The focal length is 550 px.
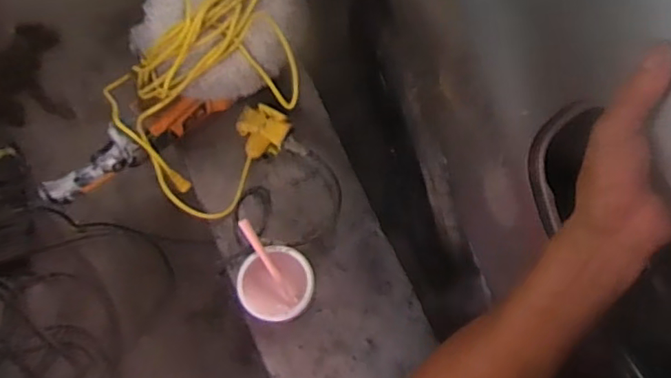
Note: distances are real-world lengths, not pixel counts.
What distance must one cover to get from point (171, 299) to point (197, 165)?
0.632 m

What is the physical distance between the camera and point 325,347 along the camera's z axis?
0.829 m

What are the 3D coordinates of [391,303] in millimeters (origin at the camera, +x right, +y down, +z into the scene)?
(87, 176, 844)

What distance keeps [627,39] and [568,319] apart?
0.197 metres

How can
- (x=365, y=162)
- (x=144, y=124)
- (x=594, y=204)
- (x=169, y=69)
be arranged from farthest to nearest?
(x=365, y=162) > (x=144, y=124) > (x=169, y=69) > (x=594, y=204)

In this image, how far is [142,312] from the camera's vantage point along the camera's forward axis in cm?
140.3

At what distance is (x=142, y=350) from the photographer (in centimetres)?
141.3

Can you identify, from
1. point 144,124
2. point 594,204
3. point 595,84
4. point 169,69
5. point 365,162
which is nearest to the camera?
point 594,204

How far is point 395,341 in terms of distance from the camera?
83.1 centimetres

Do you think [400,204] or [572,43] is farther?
[400,204]

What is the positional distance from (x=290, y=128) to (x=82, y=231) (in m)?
0.858

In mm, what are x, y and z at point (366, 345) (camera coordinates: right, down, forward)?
(47, 236, 831)

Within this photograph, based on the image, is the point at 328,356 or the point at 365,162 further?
the point at 365,162

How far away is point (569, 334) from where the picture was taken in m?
0.370

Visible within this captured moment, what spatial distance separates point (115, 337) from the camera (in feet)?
4.777

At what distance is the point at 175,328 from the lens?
1.414 metres

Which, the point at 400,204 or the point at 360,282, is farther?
the point at 400,204

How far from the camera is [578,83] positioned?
1.344ft

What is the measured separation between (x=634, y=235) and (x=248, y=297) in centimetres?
56.4

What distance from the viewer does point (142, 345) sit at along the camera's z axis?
141.2 centimetres

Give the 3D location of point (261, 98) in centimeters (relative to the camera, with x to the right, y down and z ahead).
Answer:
(-11.3, -14.0, 87.0)

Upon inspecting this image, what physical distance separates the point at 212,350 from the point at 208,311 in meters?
0.103

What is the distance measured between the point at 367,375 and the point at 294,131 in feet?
1.274
